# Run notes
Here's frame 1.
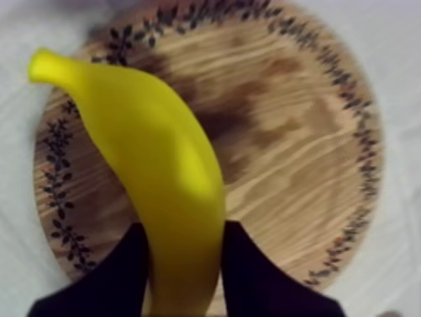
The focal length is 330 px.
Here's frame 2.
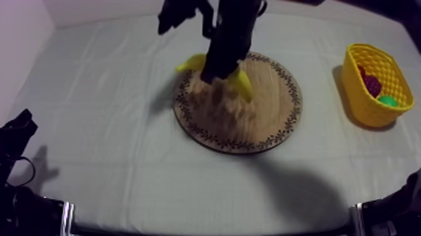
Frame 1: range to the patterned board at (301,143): 0.268 m
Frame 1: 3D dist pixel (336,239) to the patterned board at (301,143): 0.102 m
